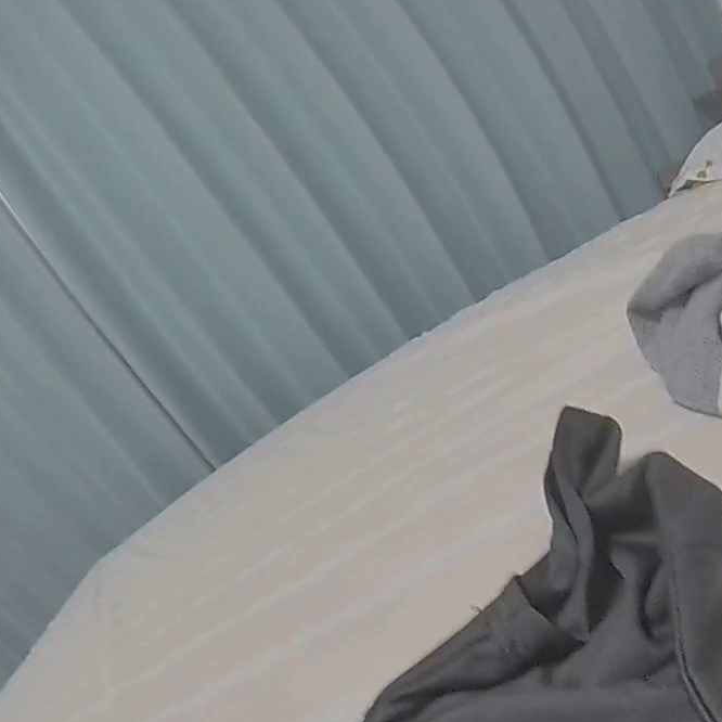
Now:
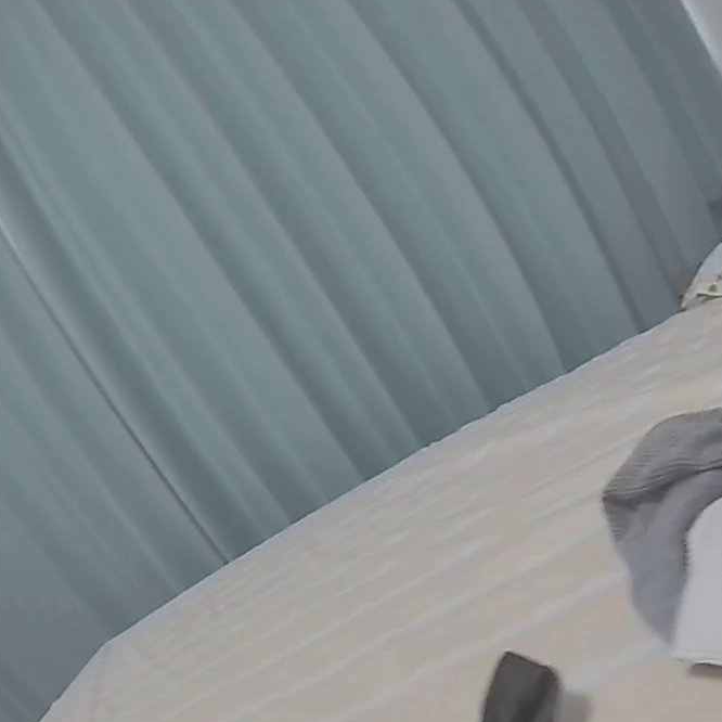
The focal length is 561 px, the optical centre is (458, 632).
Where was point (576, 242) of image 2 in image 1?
[560, 137]
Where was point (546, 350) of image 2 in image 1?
[531, 246]
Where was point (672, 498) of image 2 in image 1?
[698, 297]
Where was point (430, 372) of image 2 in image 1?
[416, 271]
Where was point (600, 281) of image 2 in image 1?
[585, 179]
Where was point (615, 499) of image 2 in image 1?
[640, 310]
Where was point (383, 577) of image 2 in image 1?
[398, 431]
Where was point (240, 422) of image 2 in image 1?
[223, 329]
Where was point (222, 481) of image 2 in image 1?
[208, 392]
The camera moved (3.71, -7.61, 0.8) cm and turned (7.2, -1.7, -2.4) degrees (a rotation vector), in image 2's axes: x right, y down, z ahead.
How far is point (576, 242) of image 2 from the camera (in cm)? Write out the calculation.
In image 1: (560, 137)
Lens distortion: too large to triangulate
Depth by eye ≈ 113.4 cm
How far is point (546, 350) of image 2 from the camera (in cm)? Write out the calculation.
In image 1: (531, 246)
Lens distortion: too large to triangulate
Depth by eye ≈ 125.3 cm
